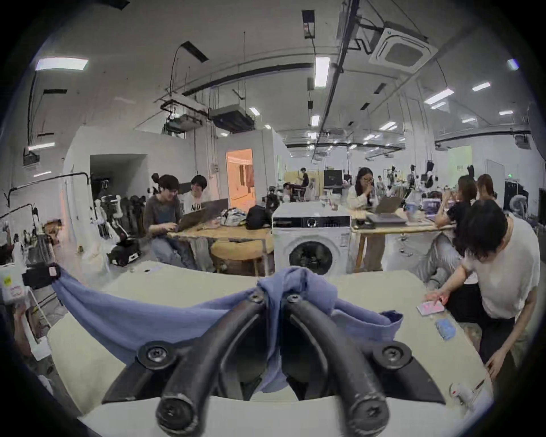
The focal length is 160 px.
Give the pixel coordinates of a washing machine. (312, 239)
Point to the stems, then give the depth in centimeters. can't see any stems
